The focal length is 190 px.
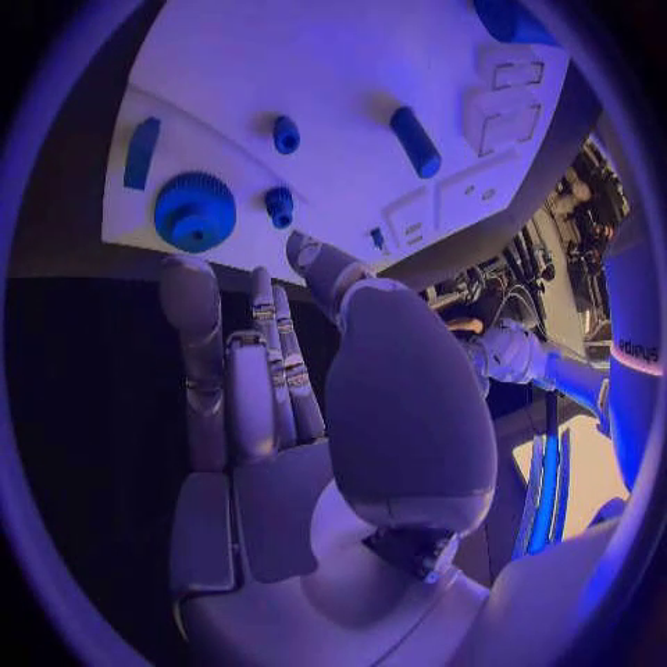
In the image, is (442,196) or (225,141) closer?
(225,141)

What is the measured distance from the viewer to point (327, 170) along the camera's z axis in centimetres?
12.2

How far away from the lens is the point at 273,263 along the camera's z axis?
22.1 cm

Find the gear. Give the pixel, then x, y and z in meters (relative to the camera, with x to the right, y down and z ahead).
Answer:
[193, 211], at (-0.088, -0.064, 0.095)

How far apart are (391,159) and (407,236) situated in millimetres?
142

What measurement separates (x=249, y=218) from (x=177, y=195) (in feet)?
0.220

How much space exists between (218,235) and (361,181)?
12.2 cm

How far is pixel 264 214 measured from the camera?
0.147 metres

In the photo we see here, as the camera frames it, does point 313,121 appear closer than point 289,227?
Yes

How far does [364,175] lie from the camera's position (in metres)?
0.134

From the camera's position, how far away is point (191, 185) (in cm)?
8.6

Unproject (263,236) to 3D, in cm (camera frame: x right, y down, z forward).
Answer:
(-6.4, -7.7, 17.2)

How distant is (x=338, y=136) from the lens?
95mm

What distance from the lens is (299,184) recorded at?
12.9 centimetres

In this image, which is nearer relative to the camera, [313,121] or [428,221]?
[313,121]

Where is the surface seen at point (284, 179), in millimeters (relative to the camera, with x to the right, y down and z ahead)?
(-32, -91, 120)

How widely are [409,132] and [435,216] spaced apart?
0.546 ft

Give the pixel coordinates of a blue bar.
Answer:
(141, 154)

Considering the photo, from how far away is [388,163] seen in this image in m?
0.123
